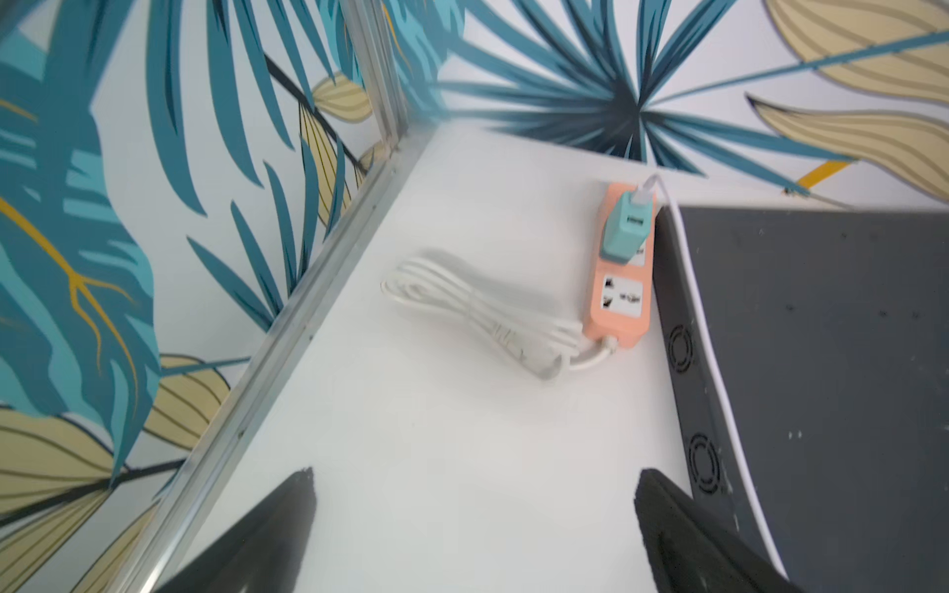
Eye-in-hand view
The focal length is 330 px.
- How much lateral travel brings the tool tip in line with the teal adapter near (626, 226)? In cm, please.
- right: 12.1 centimetres
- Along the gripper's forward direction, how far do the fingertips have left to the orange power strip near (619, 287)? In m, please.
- 0.197 metres
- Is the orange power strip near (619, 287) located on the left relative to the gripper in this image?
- nope
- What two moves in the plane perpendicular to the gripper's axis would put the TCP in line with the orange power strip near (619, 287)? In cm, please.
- right: 12.6 centimetres, down: 3.6 centimetres
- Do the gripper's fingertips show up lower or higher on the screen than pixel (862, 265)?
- lower
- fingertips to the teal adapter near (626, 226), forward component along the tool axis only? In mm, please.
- 195 millimetres
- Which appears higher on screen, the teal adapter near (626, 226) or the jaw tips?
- the teal adapter near (626, 226)
